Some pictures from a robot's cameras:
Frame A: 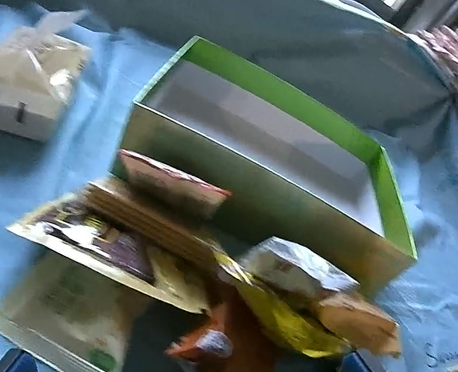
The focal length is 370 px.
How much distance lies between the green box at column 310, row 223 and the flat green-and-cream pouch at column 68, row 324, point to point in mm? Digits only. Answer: 193
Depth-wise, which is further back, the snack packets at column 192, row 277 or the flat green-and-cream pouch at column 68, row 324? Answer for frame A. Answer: snack packets
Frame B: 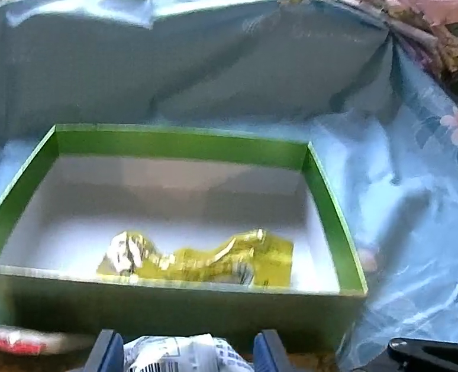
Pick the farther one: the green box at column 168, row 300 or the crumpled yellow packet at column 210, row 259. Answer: crumpled yellow packet
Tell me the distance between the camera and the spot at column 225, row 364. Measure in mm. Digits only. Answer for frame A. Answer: 170
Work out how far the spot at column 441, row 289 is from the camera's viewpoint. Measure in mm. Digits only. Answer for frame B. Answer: 314
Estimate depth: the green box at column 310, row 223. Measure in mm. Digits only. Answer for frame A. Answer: 283
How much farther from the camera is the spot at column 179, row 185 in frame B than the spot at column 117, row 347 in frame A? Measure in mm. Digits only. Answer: 218
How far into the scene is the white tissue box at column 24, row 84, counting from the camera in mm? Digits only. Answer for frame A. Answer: 244
